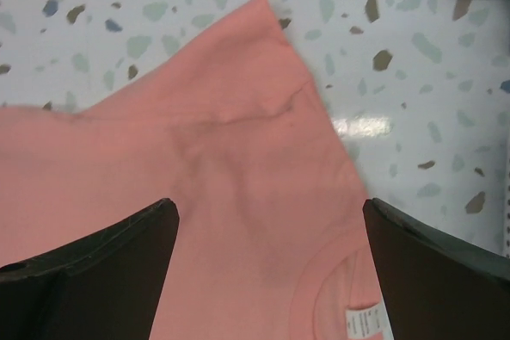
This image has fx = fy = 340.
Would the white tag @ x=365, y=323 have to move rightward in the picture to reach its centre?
No
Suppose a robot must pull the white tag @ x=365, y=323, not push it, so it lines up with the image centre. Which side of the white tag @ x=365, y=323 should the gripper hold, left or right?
Left
